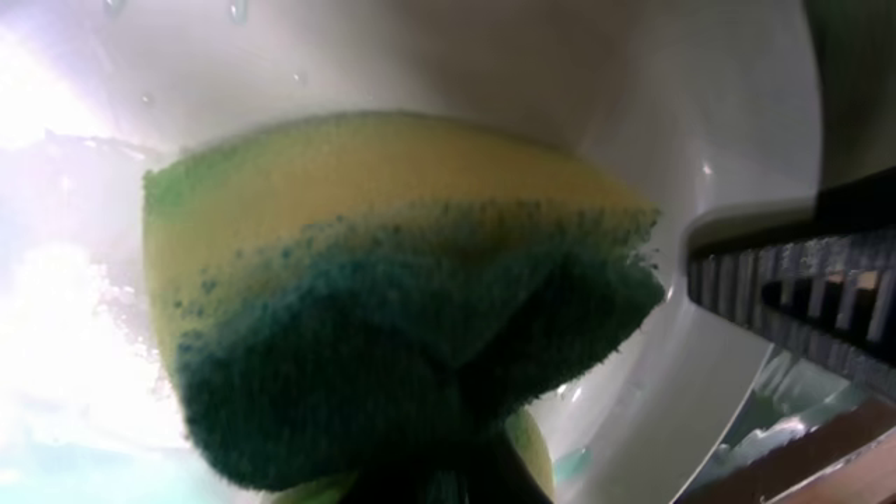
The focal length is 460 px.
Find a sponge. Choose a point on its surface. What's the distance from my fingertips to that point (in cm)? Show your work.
Where the fingertips would meet: pixel (443, 414), depth ≈ 9.5 cm
Sponge: pixel (399, 275), depth ≈ 8.2 cm
Forward = object depth - fingertip depth = 8.2 - 9.5 = -1.3 cm
Right of the fingertips ≈ -0.8 cm
Down from the fingertips ≈ -3.0 cm
Total distance = √(forward² + right² + down²) = √((-1.3)² + (-0.8)² + (-3.0)²) = 3.4 cm
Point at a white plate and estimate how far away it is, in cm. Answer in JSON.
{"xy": [661, 84], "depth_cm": 9.9}
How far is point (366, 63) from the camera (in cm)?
7.4
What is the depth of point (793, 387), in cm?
17.7
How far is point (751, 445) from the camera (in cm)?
19.0
